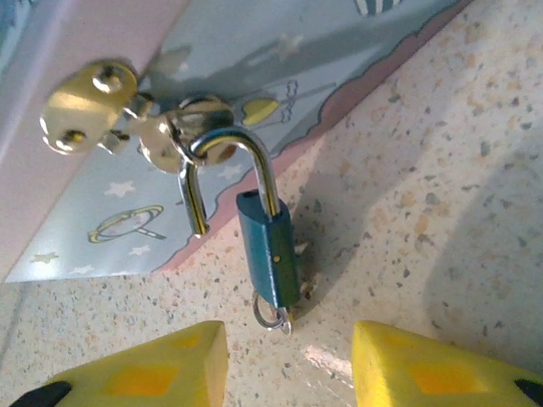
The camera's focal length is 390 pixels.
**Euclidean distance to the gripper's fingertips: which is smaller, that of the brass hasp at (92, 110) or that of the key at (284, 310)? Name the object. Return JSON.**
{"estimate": "key"}

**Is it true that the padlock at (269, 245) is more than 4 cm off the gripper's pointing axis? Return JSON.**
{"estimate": false}

